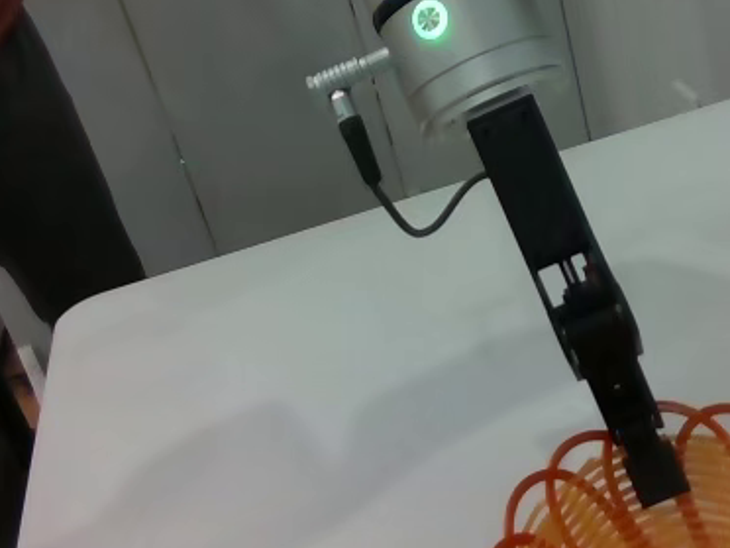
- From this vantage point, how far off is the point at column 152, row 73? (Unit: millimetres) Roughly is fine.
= 1764
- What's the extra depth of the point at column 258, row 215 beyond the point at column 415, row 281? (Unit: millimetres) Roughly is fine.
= 1196
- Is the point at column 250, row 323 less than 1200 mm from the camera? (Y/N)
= Y
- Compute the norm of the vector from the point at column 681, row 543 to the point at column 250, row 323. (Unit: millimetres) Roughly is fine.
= 347
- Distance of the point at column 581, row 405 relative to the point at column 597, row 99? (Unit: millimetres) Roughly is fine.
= 1290
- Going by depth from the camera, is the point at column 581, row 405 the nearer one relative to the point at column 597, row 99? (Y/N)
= Y
